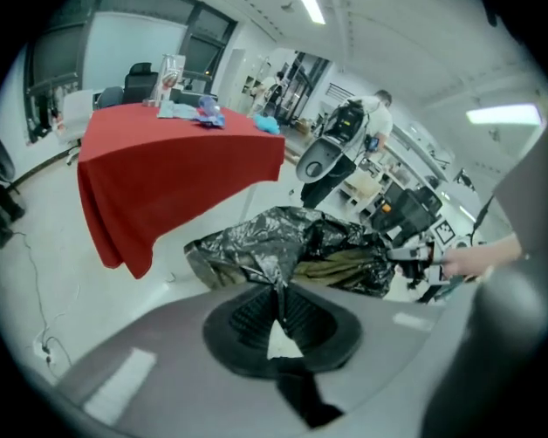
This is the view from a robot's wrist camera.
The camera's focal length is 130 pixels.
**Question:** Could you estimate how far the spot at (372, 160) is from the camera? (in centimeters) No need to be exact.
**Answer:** Approximately 213 cm.

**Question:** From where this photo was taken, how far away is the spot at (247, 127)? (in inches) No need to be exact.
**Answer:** That's 20 in.

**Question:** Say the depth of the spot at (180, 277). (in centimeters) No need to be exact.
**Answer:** 70 cm.

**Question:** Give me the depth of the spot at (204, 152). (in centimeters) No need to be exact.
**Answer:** Looks like 33 cm.

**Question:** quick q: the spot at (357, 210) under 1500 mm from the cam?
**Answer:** No.

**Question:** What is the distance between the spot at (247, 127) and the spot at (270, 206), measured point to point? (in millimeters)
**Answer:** It comes to 1046 mm.

